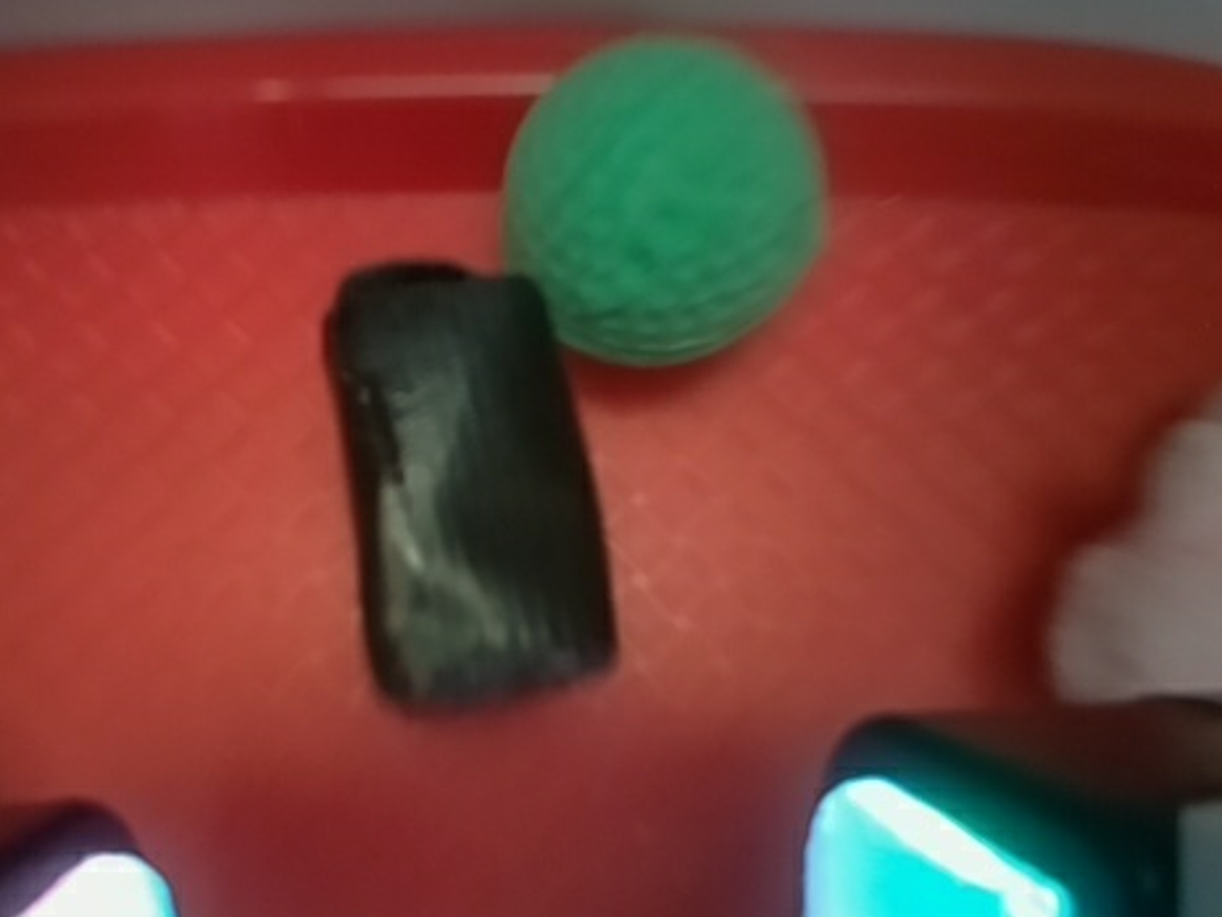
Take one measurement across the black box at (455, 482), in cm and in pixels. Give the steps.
Physical size ≈ 2.2 cm
Opposite edges: (351, 497), (588, 463)
Size in pixels = √((588 - 351)² + (497 - 463)²) = 239 px
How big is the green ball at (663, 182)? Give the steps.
Physical size ≈ 3.7 cm
Opposite edges: (663, 38), (663, 364)
Size in pixels = 364 - 38 = 326 px
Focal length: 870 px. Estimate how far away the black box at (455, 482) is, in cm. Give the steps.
Depth = focal length · physical size / size in pixels = 870 · 2.2 / 239 = 8.0 cm
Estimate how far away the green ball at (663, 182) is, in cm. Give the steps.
Depth = focal length · physical size / size in pixels = 870 · 3.7 / 326 = 9.9 cm
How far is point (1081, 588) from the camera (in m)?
0.10
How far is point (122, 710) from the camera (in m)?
0.12
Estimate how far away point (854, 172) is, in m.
0.12
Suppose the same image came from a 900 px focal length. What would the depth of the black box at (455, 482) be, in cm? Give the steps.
Depth = focal length · physical size / size in pixels = 900 · 2.2 / 239 = 8.3 cm
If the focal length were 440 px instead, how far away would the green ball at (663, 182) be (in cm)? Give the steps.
Depth = focal length · physical size / size in pixels = 440 · 3.7 / 326 = 5.0 cm
